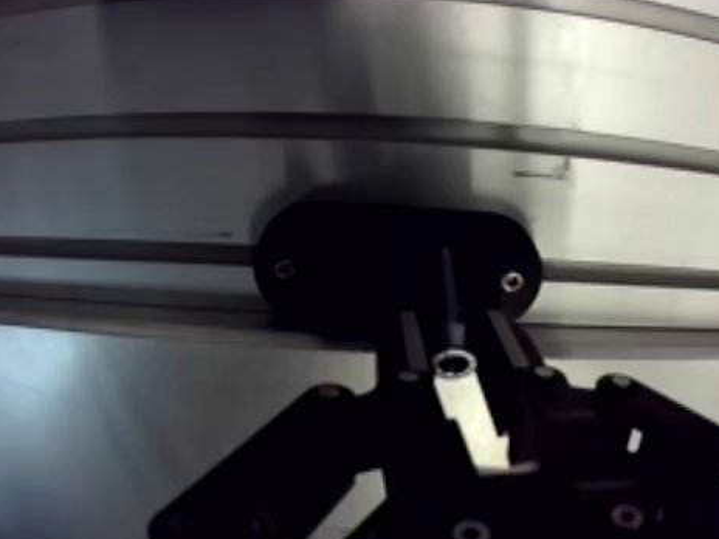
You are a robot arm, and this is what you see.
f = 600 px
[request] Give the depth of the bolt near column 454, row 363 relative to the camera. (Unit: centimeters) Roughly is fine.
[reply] 18
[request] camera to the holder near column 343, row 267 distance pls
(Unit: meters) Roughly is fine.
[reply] 0.21
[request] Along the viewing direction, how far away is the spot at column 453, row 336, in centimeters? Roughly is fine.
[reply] 18
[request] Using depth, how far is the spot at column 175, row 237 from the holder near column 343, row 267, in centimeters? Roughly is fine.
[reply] 6
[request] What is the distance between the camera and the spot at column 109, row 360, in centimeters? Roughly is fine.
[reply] 23
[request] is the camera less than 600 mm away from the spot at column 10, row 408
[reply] yes
